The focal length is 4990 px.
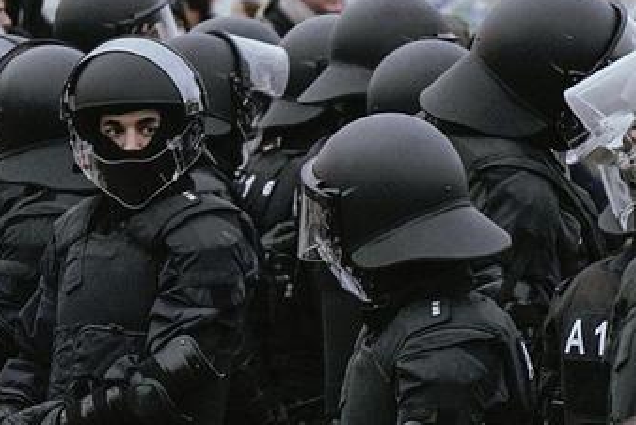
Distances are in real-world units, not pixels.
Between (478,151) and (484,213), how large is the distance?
1.07 ft

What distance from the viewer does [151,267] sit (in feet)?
45.2

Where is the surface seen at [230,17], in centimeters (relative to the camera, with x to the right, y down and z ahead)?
(-31, -70, 1799)

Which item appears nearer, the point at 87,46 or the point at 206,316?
the point at 206,316

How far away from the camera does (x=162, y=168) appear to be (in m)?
14.0

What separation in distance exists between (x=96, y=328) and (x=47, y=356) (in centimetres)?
67

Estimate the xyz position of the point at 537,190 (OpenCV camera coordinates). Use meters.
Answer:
(0.60, -0.06, 13.65)

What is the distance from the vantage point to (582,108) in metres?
11.3

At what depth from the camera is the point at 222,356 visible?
1374 cm

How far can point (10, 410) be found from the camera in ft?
46.6

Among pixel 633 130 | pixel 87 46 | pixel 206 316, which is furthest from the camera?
pixel 87 46

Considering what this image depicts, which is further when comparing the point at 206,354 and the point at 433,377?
the point at 206,354

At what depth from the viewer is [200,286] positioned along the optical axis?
44.6 ft

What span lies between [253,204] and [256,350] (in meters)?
1.99

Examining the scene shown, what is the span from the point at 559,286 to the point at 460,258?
1.32 metres

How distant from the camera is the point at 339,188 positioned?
1214cm

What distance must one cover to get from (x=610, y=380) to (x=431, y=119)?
142 inches

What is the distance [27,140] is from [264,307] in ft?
3.40

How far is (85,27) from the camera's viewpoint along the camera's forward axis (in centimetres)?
1883

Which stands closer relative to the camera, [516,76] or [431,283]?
[431,283]

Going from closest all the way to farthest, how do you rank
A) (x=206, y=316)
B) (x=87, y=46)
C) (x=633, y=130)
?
(x=633, y=130)
(x=206, y=316)
(x=87, y=46)

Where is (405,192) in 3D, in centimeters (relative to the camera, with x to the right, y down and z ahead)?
(21, -5, 1194)

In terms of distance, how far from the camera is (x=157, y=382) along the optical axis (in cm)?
1334
